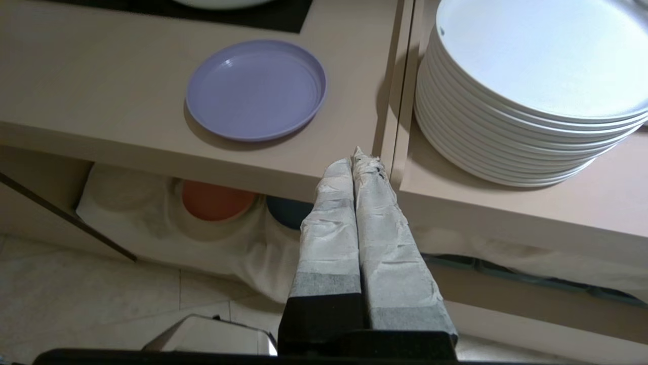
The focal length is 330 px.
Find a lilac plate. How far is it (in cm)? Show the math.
Pixel: (257, 84)
Endpoints: (188, 90), (325, 90)
Span in the image = 325 − 188 = 137 px
Real span ≈ 19.0 cm
Distance from the camera = focal length × real span ÷ span in the image = 330 × 19.0 ÷ 137 = 45.8 cm
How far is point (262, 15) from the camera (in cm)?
55.3
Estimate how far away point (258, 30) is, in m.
0.534
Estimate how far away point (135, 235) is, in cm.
90.0
